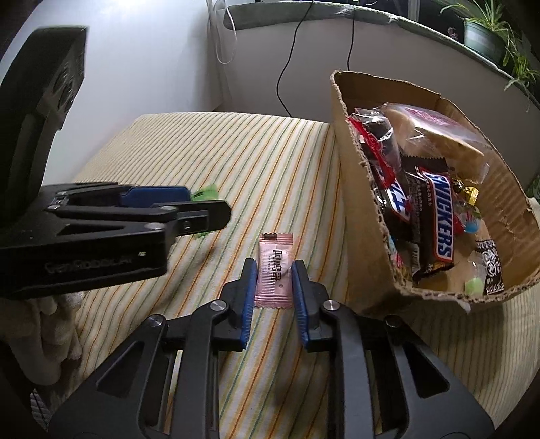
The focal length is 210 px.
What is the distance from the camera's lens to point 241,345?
0.064 metres

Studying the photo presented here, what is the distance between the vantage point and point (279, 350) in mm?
96

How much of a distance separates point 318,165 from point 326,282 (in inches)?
4.21

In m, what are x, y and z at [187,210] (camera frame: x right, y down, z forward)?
(-0.047, -0.001, 0.108)

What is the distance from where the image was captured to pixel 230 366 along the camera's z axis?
89 millimetres

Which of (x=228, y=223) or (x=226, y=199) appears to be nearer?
(x=228, y=223)

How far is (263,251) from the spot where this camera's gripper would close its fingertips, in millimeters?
14

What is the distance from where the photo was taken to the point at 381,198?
12.2 centimetres

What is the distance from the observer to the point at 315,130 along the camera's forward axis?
0.221 metres

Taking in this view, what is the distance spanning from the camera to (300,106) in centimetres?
50.2

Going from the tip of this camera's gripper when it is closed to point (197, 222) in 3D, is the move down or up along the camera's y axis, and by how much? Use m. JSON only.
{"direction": "up", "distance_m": 0.031}

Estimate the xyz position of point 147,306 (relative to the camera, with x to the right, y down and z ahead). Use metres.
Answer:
(-0.082, 0.062, 0.110)

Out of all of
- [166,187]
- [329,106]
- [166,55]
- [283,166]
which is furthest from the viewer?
[329,106]

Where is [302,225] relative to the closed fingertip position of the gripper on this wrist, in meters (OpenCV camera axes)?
(0.021, -0.028, 0.016)

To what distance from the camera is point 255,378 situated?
8.5 cm

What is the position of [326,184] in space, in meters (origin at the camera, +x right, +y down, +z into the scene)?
(0.045, -0.023, 0.168)

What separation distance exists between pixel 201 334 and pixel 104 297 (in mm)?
118

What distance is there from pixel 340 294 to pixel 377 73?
0.504 meters

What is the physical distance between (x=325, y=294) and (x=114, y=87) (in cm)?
44.3

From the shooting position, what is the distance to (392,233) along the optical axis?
115mm

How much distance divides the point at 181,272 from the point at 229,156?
0.119 m

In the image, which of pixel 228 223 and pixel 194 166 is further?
pixel 194 166

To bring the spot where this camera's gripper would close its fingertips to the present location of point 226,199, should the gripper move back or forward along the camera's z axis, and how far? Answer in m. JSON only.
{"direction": "forward", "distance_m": 0.035}

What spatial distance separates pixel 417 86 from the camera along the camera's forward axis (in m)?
0.184

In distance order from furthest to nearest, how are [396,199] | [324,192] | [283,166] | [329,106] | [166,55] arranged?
[329,106]
[166,55]
[283,166]
[324,192]
[396,199]

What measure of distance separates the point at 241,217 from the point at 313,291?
0.267 feet

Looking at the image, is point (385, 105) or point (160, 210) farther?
point (385, 105)
